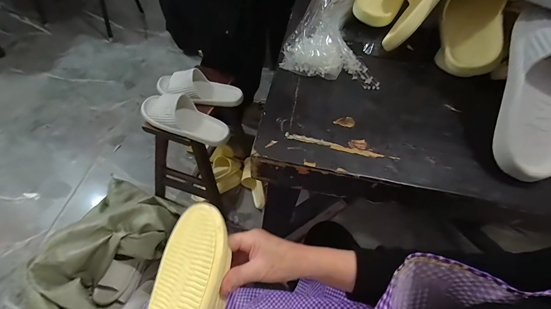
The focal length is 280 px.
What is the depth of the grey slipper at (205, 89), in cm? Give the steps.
Edge pixels: (159, 78), (242, 100)
Actual size across the view ≈ 27.3 cm
Size in pixels = √((242 − 159)² + (100 − 78)²) = 86 px
Distance from the camera = focal length × actual size ÷ size in pixels = 280 × 27.3 ÷ 86 = 88.9 cm
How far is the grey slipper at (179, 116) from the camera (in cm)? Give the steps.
Edge pixels: (142, 103), (230, 133)
Actual size across the view ≈ 26.9 cm
Size in pixels = √((230 − 142)² + (133 − 103)²) = 93 px
Distance from the camera = focal length × actual size ÷ size in pixels = 280 × 26.9 ÷ 93 = 81.0 cm
